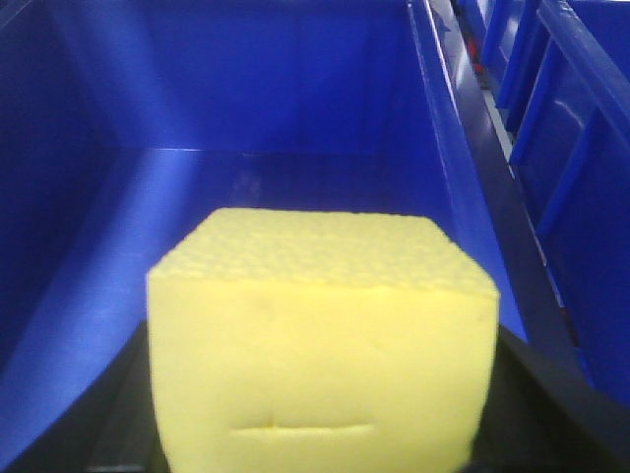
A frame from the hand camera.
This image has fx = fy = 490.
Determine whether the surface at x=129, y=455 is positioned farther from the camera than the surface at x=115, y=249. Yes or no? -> no
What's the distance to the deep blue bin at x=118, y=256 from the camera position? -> 16.7 in
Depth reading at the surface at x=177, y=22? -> 17.5 in
